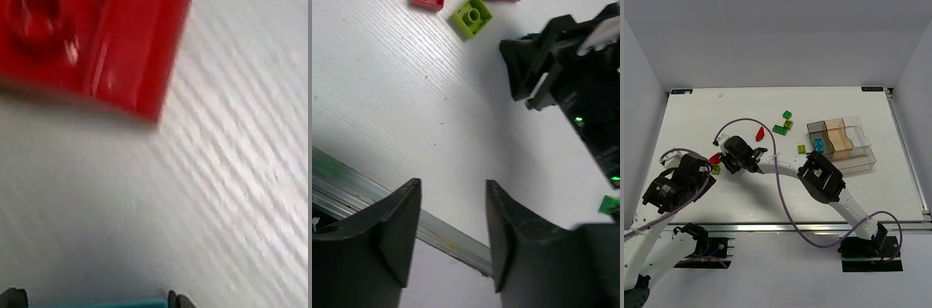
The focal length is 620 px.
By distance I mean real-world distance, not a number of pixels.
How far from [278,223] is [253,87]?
0.034 metres

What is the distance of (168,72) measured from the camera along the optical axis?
0.143 m

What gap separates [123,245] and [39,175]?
2.7cm

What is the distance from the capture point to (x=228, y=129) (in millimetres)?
152

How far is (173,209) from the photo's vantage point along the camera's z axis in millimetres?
150

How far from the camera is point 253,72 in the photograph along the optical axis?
15.4 cm

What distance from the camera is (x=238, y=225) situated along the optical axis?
15.0cm

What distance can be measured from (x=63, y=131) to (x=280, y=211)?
5.6 centimetres

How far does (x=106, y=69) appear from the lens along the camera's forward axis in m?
0.132

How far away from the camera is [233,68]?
0.154m

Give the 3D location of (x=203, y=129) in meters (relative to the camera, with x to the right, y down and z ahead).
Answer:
(0.012, -0.006, 0.152)

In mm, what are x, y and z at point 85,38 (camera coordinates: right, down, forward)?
(-15, -24, 135)

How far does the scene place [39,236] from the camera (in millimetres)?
148

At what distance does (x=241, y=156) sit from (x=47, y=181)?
0.155 feet

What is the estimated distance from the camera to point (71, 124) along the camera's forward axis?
15.1 centimetres

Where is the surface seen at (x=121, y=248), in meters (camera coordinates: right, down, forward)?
(-0.008, 0.023, 0.149)

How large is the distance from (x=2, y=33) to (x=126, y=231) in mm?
53
